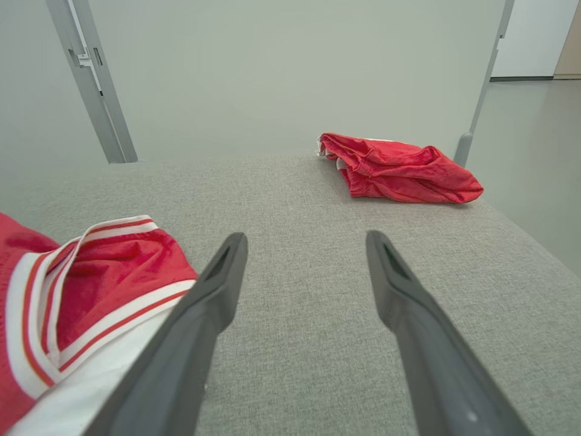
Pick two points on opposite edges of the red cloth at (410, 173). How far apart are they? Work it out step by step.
Real span ≈ 16.4 cm
Endpoints: (336, 164), (478, 182)
Span in pixels = √((478 - 336)² + (182 - 164)²) = 143 px
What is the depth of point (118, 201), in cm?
33.2
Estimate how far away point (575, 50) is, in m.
2.938
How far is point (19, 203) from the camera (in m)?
0.335
